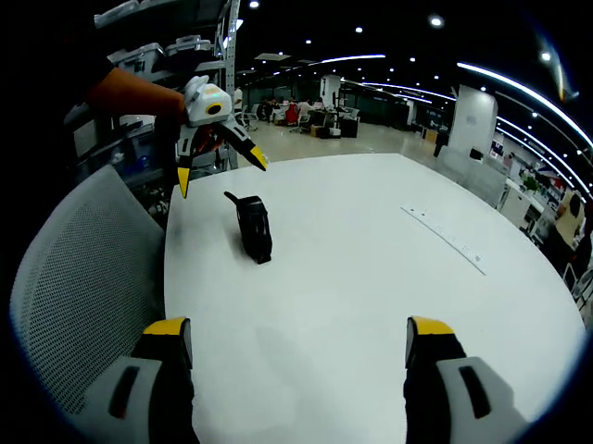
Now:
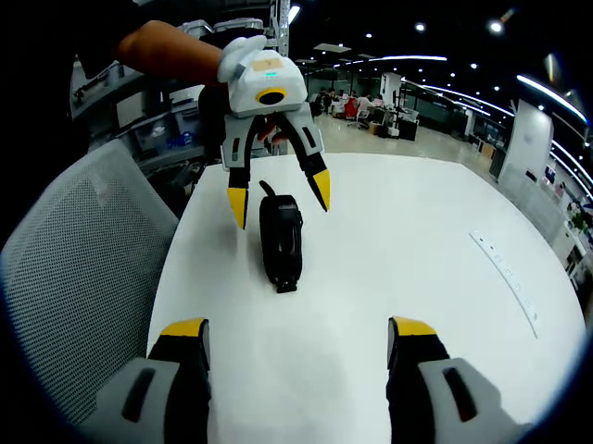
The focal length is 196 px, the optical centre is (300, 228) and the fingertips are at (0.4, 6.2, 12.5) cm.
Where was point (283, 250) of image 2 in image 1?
[258, 231]
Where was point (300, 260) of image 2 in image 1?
[270, 238]
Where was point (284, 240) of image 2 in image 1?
[258, 224]
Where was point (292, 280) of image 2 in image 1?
[266, 253]
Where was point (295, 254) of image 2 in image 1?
[266, 234]
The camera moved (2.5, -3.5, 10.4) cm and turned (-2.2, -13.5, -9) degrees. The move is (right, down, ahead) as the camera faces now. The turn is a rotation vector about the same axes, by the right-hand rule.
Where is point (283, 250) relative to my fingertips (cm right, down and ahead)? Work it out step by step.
Same point in image 1: (258, 231)
Lens distortion: small
With the camera's turn undone = (258, 231) rotated by (2.2, 13.5, 9) degrees = (305, 221)
Disparity in y = 221 − 250 = -29 px
Pixels from centre = 221 − 228 = -7 px
Depth = (focal length × move down − pixels from centre × move ahead) / disparity = (196 × (-3.5) − (-7) × 10.4) / (-29) = (-686 − (-72.8)) / (-29) = -613.2 / (-29) = 21.1 cm
Right of the camera = (x − centre x) × depth / focal length = (283 − 300) × 21.1 / 196 = -1.8 cm
Down from the camera = (y − centre y) × depth / focal length = (250 − 228) × 21.1 / 196 = 2.4 cm
From the fingertips = (right, down, depth) − fingertips = (-1.8, 2.4, 21.1) − (0.4, 6.2, 12.5) = (-2.2, -3.8, 8.6) cm
Between the fingers? no
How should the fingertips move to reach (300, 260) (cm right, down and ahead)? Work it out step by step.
Same point in image 1: (270, 238)
Lens distortion: small
With the camera's turn undone = (270, 238) rotated by (2.2, 13.5, 9) degrees = (316, 229)
Disparity in y = 229 − 260 = -31 px
Pixels from centre = 229 − 228 = 1 px
Depth = (focal length × move down − pixels from centre × move ahead) / disparity = (196 × (-3.5) − 1 × 10.4) / (-31) = (-686 − 10.4) / (-31) = -696.4 / (-31) = 22.5 cm
Right of the camera = (x − centre x) × depth / focal length = (300 − 300) × 22.5 / 196 = 0.0 cm
Down from the camera = (y − centre y) × depth / focal length = (260 − 228) × 22.5 / 196 = 3.7 cm
From the fingertips = (right, down, depth) − fingertips = (0.0, 3.7, 22.5) − (0.4, 6.2, 12.5) = (-0.4, -2.5, 10.0) cm
Between the fingers? no
